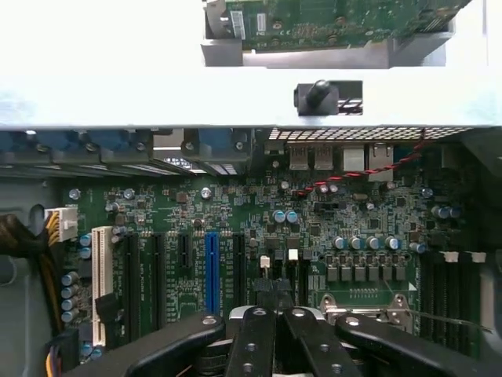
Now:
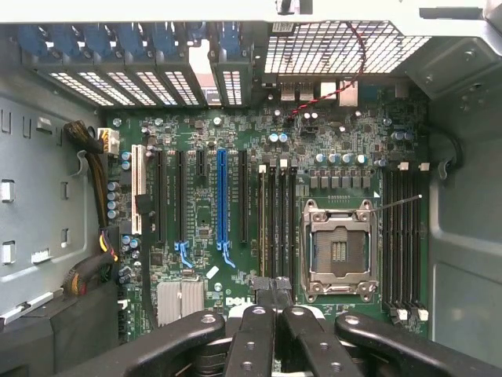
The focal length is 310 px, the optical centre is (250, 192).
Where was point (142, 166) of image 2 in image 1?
[106, 256]
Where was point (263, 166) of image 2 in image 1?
[267, 259]
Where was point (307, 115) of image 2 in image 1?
[323, 189]
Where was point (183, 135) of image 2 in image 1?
[161, 211]
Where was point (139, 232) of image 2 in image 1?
[102, 343]
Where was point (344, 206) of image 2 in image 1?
[371, 303]
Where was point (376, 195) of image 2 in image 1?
[411, 287]
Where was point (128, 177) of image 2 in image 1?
[88, 268]
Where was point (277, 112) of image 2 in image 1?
[284, 185]
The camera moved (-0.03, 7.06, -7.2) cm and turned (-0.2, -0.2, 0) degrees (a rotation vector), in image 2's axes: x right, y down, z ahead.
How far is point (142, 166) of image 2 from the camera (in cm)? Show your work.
In image 1: (106, 256)
Lens distortion: small
With the camera's turn undone = (106, 256) rotated by (0.2, 0.2, 0) degrees = (107, 255)
Shift in y = 255 - 166 = 89 px
Pixels from centre = 255 - 192 = 63 px
Depth = (focal length × move down - pixels from centre × move ahead) / shift = (310 × 7.06 - 63 × (-7.2)) / 89 = (2188.6 - (-453.6)) / 89 = 2642.2 / 89 = 29.7 cm
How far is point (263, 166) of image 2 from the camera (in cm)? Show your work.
In image 1: (267, 259)
Lens distortion: small
With the camera's turn undone = (267, 259) rotated by (0.2, 0.2, 0) degrees = (268, 258)
Shift in y = 258 - 166 = 92 px
Pixels from centre = 258 - 192 = 66 px
Depth = (focal length × move down - pixels from centre × move ahead) / shift = (310 × 7.06 - 66 × (-7.2)) / 92 = (2188.6 - (-475.2)) / 92 = 2663.8 / 92 = 29.0 cm
